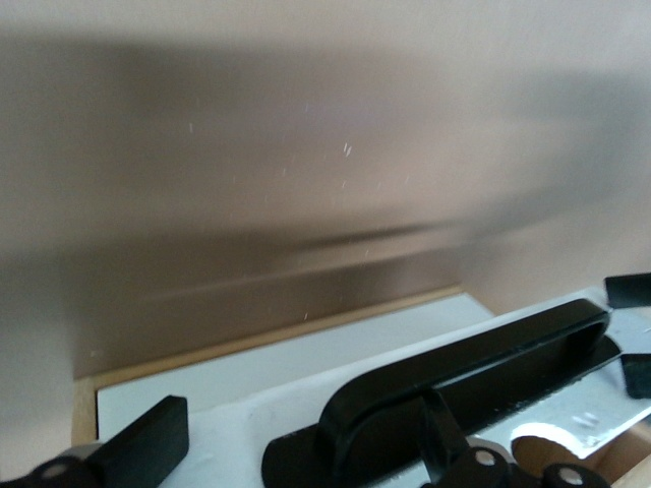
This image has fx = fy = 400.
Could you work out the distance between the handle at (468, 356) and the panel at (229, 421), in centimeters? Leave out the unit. 9.6
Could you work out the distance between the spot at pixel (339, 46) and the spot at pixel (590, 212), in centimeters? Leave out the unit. 42.0
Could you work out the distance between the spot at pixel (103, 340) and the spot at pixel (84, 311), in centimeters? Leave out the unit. 2.6
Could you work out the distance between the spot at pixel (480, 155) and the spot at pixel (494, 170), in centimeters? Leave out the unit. 3.0
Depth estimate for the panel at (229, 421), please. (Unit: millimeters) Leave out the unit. 153
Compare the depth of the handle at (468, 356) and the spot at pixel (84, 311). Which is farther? spot at pixel (84, 311)
